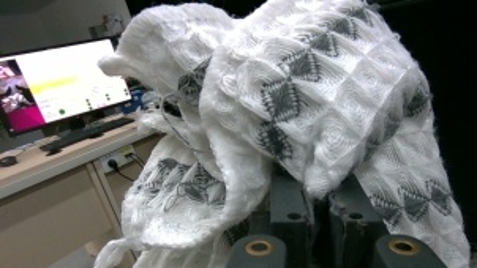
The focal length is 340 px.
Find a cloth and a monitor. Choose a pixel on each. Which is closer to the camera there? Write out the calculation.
Cloth: pixel (291, 85), depth ≈ 9.4 cm
Monitor: pixel (49, 85), depth ≈ 168.7 cm
Comparison: 9.4 < 168.7
Answer: cloth
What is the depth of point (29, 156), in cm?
151.1
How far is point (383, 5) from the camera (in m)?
1.032
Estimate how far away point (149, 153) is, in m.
1.724
